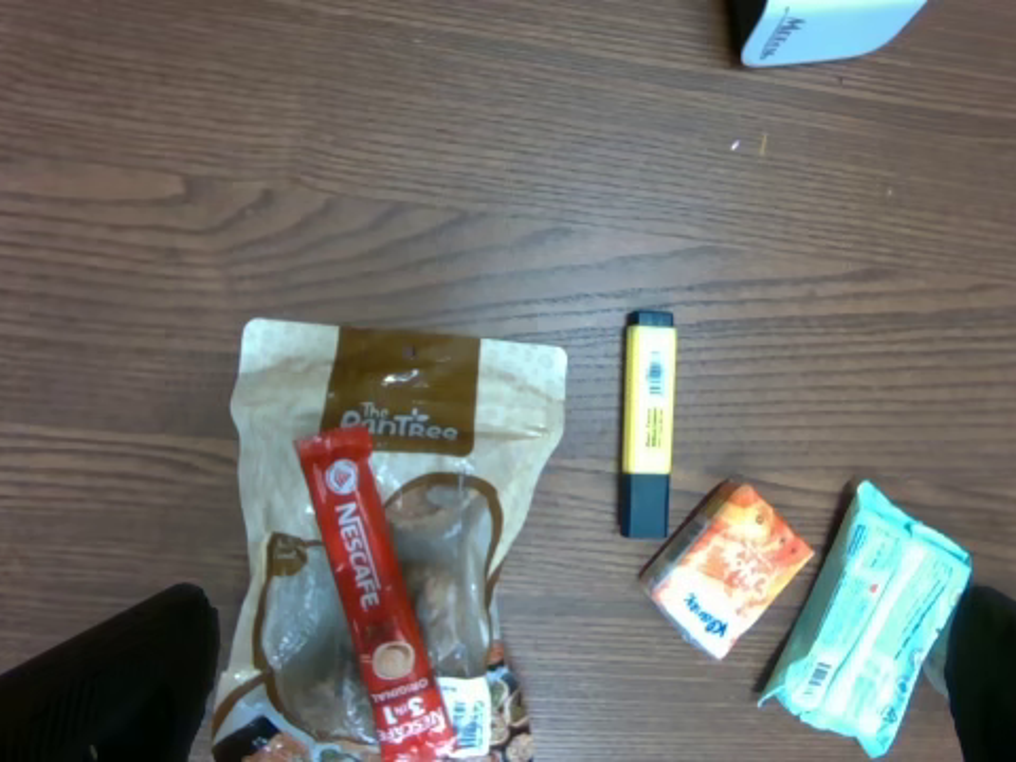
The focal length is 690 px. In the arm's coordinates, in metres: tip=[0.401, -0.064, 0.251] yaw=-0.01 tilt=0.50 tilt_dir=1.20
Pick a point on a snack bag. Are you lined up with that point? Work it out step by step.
Snack bag: at (451, 398)
Where the gripper would land: (475, 457)
Gap right in the picture ≈ -0.011 m
Gap up in the picture ≈ 0.027 m
Picture right, in the arm's axes = (cos(yaw), sin(yaw)) = (cos(-0.01), sin(-0.01)) = (1.000, -0.010)
Picture up, in the arm's axes = (-sin(yaw), cos(yaw)) = (0.010, 1.000)
Move = gap right × picture right + gap up × picture up = -0.011 × (1.000, -0.010) + 0.027 × (0.010, 1.000) = (-0.011, 0.027) m
Goal = tip + move = (0.401, -0.064) + (-0.011, 0.027) = (0.390, -0.037) m
Distance to move = √((-0.011)² + 0.027²) = 0.029 m
Lined up (within 0.02 m)? 0.029 ≥ 0.02, so no
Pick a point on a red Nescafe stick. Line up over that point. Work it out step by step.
Red Nescafe stick: at (413, 727)
Where the gripper would land: (475, 457)
Gap right in the picture ≈ -0.027 m
Gap up in the picture ≈ -0.120 m
Picture right, in the arm's axes = (cos(yaw), sin(yaw)) = (cos(-0.01), sin(-0.01)) = (1.000, -0.010)
Picture up, in the arm's axes = (-sin(yaw), cos(yaw)) = (0.010, 1.000)
Move = gap right × picture right + gap up × picture up = -0.027 × (1.000, -0.010) + (-0.120) × (0.010, 1.000) = (-0.028, -0.120) m
Goal = tip + move = (0.401, -0.064) + (-0.028, -0.120) = (0.373, -0.184) m
Distance to move = √((-0.028)² + (-0.120)²) = 0.123 m
Lined up before moving (within 0.02 m)? 0.123 ≥ 0.02, so no
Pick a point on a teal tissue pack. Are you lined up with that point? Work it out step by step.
Teal tissue pack: at (894, 578)
Where the gripper would land: (475, 457)
Gap right in the picture ≈ 0.220 m
Gap up in the picture ≈ -0.066 m
Picture right, in the arm's axes = (cos(yaw), sin(yaw)) = (cos(-0.01), sin(-0.01)) = (1.000, -0.010)
Picture up, in the arm's axes = (-sin(yaw), cos(yaw)) = (0.010, 1.000)
Move = gap right × picture right + gap up × picture up = 0.220 × (1.000, -0.010) + (-0.066) × (0.010, 1.000) = (0.219, -0.068) m
Goal = tip + move = (0.401, -0.064) + (0.219, -0.068) = (0.620, -0.132) m
Distance to move = √(0.219² + (-0.068)²) = 0.229 m
Lined up (within 0.02 m)? 0.229 ≥ 0.02, so no
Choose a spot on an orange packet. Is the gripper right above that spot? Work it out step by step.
Orange packet: at (733, 557)
Where the gripper would land: (475, 457)
Gap right in the picture ≈ 0.129 m
Gap up in the picture ≈ -0.051 m
Picture right, in the arm's axes = (cos(yaw), sin(yaw)) = (cos(-0.01), sin(-0.01)) = (1.000, -0.010)
Picture up, in the arm's axes = (-sin(yaw), cos(yaw)) = (0.010, 1.000)
Move = gap right × picture right + gap up × picture up = 0.129 × (1.000, -0.010) + (-0.051) × (0.010, 1.000) = (0.128, -0.052) m
Goal = tip + move = (0.401, -0.064) + (0.128, -0.052) = (0.529, -0.116) m
Distance to move = √(0.128² + (-0.052)²) = 0.138 m
Lined up (within 0.02 m)? 0.138 ≥ 0.02, so no
